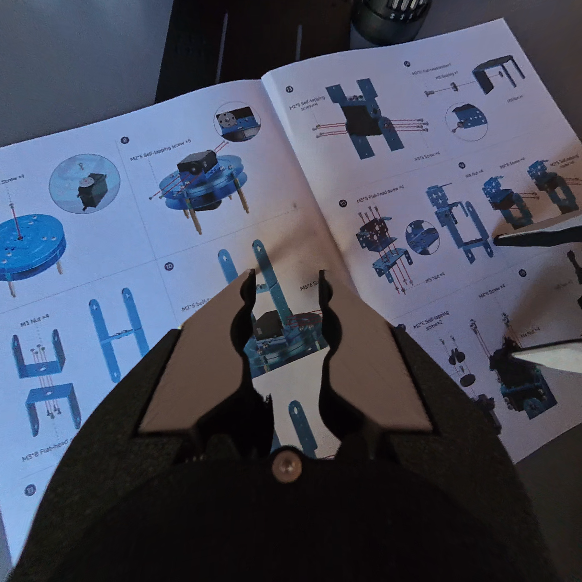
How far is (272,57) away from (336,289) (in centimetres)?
18.6

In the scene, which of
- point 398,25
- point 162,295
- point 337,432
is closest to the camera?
point 337,432

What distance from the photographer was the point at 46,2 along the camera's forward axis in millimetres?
186

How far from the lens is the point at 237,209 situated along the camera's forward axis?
0.163 m

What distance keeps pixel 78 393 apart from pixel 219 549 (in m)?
0.137

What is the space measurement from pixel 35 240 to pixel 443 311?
9.62 inches

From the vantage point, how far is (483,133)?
0.193 meters

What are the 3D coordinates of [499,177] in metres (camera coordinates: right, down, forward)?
(0.147, -0.080, 0.186)

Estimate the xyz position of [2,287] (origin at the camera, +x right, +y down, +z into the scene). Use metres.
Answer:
(-0.159, -0.002, 0.143)

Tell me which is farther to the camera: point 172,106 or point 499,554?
point 172,106

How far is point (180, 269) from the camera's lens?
0.502 feet

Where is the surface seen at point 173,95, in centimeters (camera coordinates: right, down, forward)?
(-7.9, -13.1, 17.9)

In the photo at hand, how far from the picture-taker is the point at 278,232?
16.2 centimetres

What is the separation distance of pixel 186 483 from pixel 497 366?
18.0cm

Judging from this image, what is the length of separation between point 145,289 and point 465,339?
19.2 centimetres

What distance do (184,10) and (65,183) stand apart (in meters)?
0.154

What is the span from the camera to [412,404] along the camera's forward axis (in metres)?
0.067

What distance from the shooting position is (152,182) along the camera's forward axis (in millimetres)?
163

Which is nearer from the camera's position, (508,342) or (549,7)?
(508,342)

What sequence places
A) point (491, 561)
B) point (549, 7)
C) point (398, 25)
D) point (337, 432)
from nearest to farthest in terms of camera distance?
1. point (491, 561)
2. point (337, 432)
3. point (398, 25)
4. point (549, 7)

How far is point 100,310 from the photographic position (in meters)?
0.145

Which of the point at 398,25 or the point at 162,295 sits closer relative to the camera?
the point at 162,295

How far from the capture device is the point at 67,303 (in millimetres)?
144
